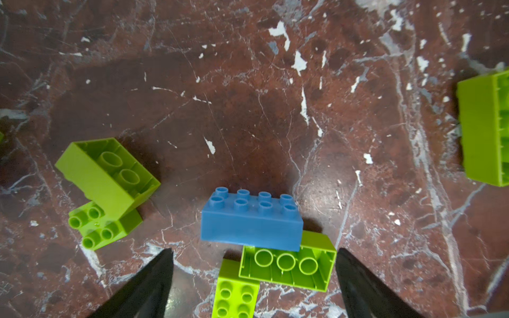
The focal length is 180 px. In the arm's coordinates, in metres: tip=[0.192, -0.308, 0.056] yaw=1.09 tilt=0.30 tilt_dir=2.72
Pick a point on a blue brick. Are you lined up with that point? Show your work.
Blue brick: pixel (260, 221)
Going straight down, the gripper lands at: (252, 238)
Gap right in the picture ≈ 0.005 m
Gap up in the picture ≈ 0.012 m
Picture right, in the arm's axes = (cos(yaw), sin(yaw)) = (cos(1.09), sin(1.09)) = (0.462, 0.887)
Picture up, in the arm's axes = (-sin(yaw), cos(yaw)) = (-0.887, 0.462)
Move = gap right × picture right + gap up × picture up = 0.005 × (0.462, 0.887) + 0.012 × (-0.887, 0.462) = (-0.008, 0.010) m
New position = tip + move = (0.192, -0.308) + (-0.008, 0.010) = (0.184, -0.298) m
Distance to move = √((-0.008)² + 0.010²) = 0.013 m
Lined up (within 0.02 m)? 0.013 < 0.02, so yes
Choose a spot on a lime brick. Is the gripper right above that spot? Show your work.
Lime brick: pixel (237, 289)
Going straight down, the gripper lands at: (252, 238)
Gap right in the picture ≈ -0.011 m
Gap up in the picture ≈ -0.046 m
Picture right, in the arm's axes = (cos(yaw), sin(yaw)) = (cos(1.09), sin(1.09)) = (0.462, 0.887)
Picture up, in the arm's axes = (-sin(yaw), cos(yaw)) = (-0.887, 0.462)
Move = gap right × picture right + gap up × picture up = -0.011 × (0.462, 0.887) + (-0.046) × (-0.887, 0.462) = (0.036, -0.031) m
New position = tip + move = (0.192, -0.308) + (0.036, -0.031) = (0.228, -0.339) m
Distance to move = √(0.036² + (-0.031)²) = 0.048 m
Lined up (within 0.02 m)? 0.048 ≥ 0.02, so no
